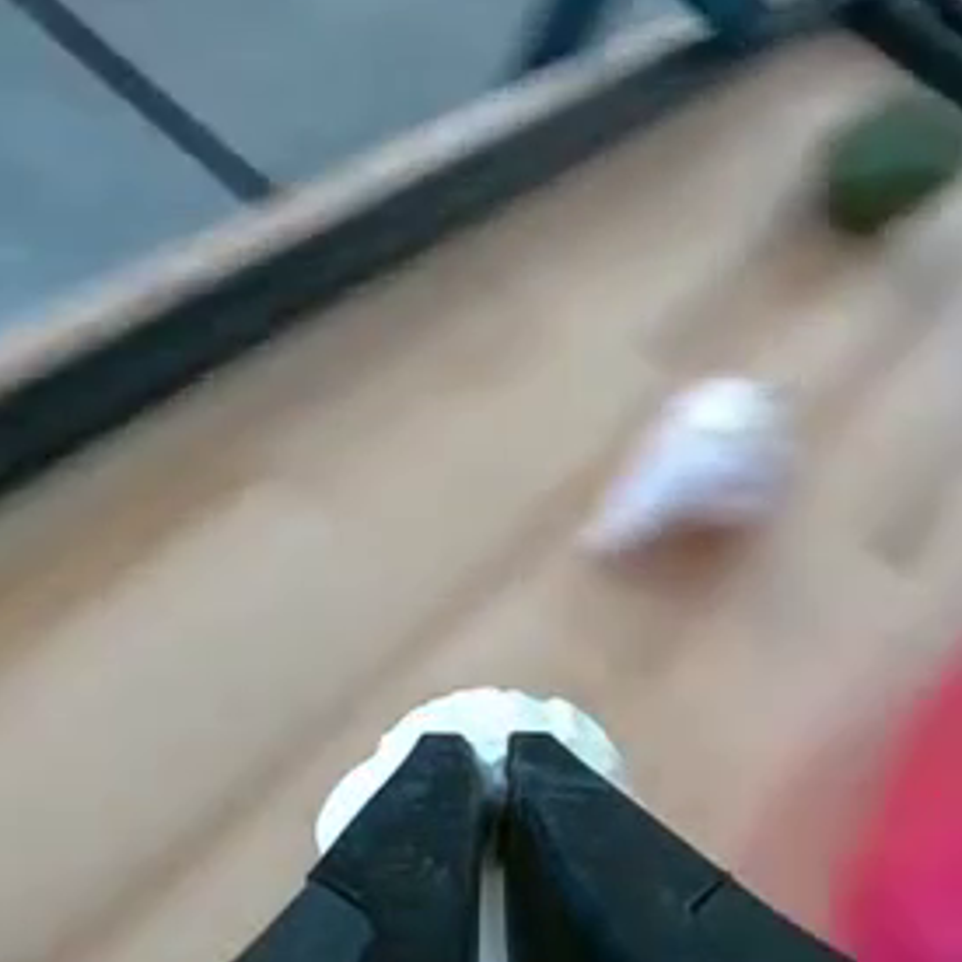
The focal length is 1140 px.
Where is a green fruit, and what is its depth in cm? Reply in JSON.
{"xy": [897, 152], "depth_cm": 44.8}
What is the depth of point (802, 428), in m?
0.39
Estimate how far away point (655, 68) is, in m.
0.47
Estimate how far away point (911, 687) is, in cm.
33.5
